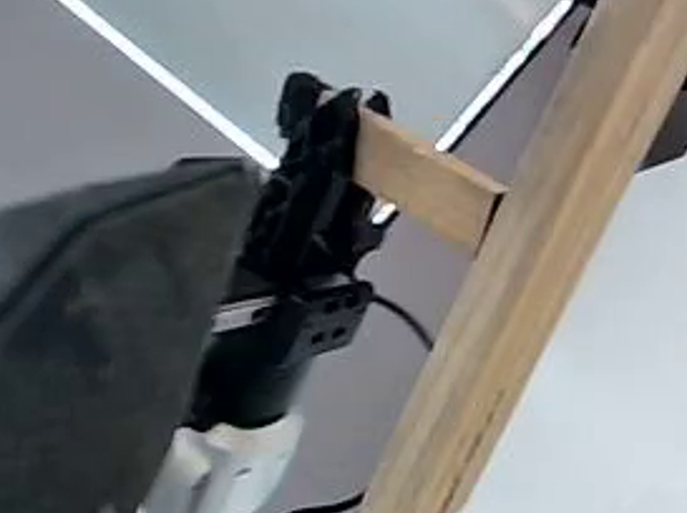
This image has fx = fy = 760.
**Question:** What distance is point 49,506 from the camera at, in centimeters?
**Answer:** approx. 7.2 cm

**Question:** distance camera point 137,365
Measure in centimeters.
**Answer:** approx. 8.0 cm

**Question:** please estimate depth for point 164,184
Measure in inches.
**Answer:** approx. 3.2 in

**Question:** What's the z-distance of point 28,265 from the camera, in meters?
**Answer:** approx. 0.069 m

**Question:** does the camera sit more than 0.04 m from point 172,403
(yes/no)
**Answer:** yes

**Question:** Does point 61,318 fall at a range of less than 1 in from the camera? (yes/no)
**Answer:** no

